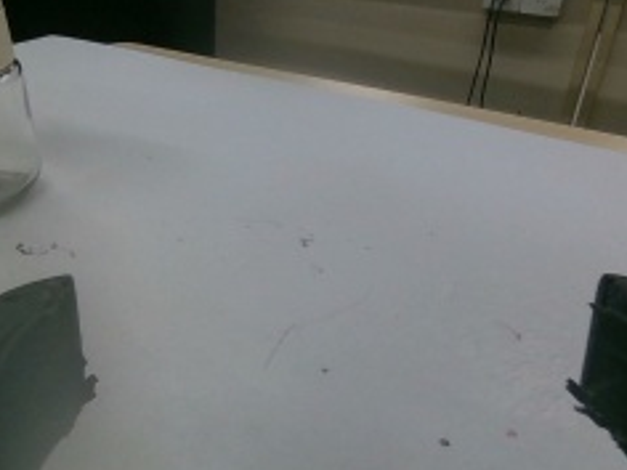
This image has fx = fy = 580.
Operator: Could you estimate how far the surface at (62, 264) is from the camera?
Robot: roughly 249 mm
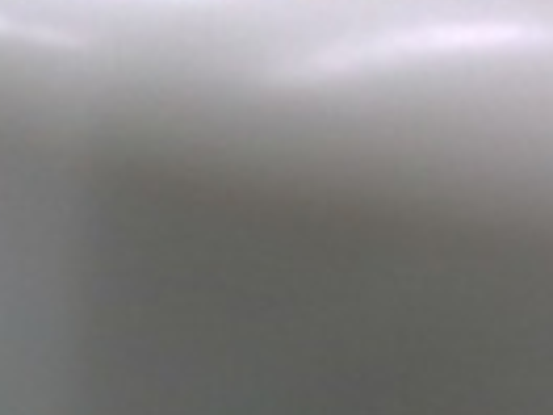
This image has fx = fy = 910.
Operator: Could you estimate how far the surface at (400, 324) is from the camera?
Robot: roughly 47 mm
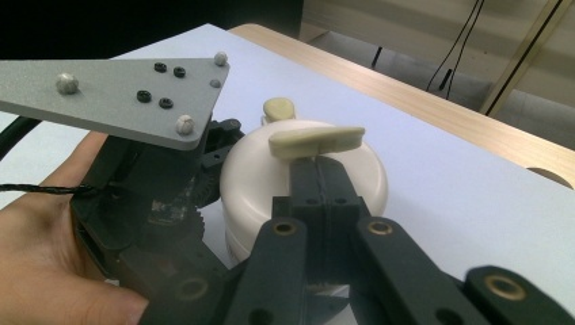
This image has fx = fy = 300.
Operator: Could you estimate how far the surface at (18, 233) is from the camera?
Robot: roughly 121 mm
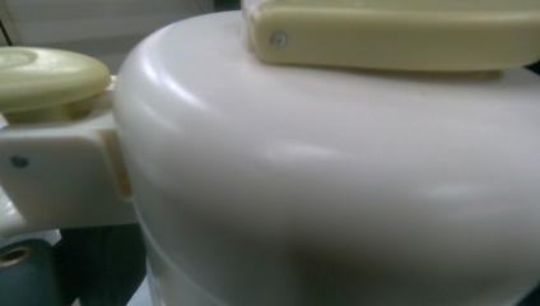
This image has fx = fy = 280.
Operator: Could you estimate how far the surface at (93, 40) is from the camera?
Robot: roughly 1174 mm
